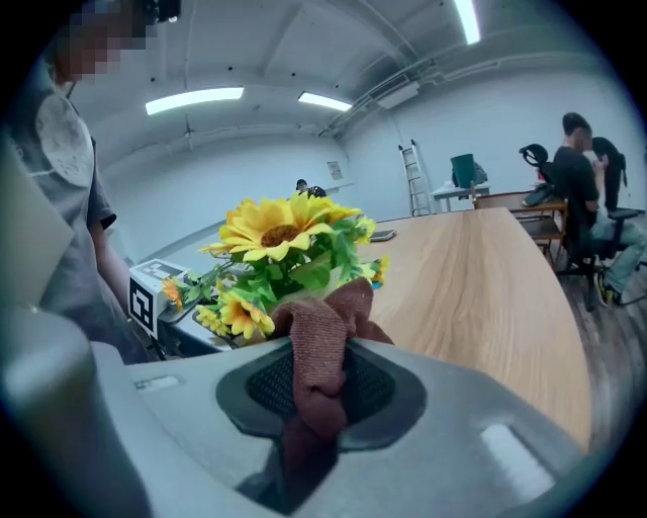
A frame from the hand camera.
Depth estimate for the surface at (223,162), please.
Approximately 2.37 meters.
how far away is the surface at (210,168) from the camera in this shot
Approximately 2.25 meters.
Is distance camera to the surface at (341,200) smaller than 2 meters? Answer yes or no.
No.
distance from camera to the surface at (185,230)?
Approximately 2.13 meters.
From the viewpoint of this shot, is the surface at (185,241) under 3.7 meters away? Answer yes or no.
Yes.
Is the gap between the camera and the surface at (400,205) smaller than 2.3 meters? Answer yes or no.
No.
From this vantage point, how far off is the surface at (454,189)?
Approximately 1.18 meters.
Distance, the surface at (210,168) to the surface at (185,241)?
Approximately 1.44 meters.
